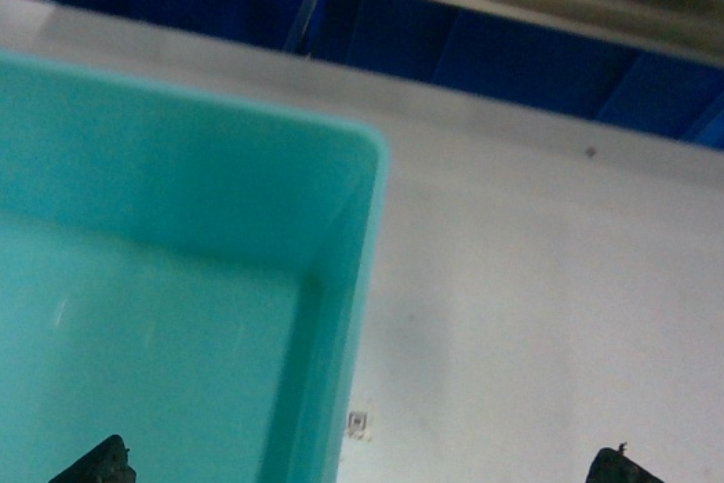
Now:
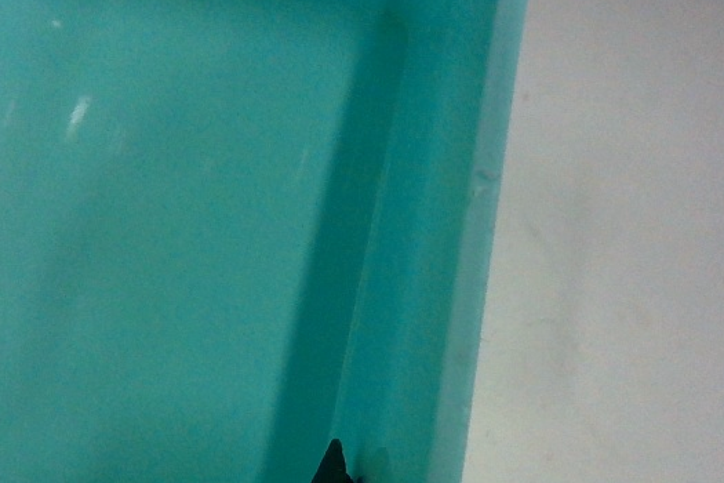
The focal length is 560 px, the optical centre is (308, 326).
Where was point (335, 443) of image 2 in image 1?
on the gripper
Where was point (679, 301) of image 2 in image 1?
[535, 470]
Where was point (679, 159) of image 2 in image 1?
[528, 357]
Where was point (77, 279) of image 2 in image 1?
out of view
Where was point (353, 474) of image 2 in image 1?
on the gripper
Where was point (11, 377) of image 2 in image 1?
out of view
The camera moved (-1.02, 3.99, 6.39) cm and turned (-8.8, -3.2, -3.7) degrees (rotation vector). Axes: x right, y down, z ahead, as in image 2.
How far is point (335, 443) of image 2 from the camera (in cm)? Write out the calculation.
Match in image 1: it moves with the camera, so can't triangulate
Depth ≈ 9.0 cm
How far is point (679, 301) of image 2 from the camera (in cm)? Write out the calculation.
Match in image 1: (535, 470)
Lens distortion: small
Corrected for the turn = (535, 470) rotated by (8.8, 3.2, 3.7) degrees = (558, 399)
Parallax in x = 558 − 679 = -121 px
Pixels from centre = 558 − 308 = 250 px
Depth = (focal length × move right − pixels from centre × move ahead) ÷ parallax = (560 × (-1.02) − 250 × 6.39) ÷ (-121) = (-571.2 − 1597.5) ÷ (-121) = -2168.7 ÷ (-121) = 17.9 cm
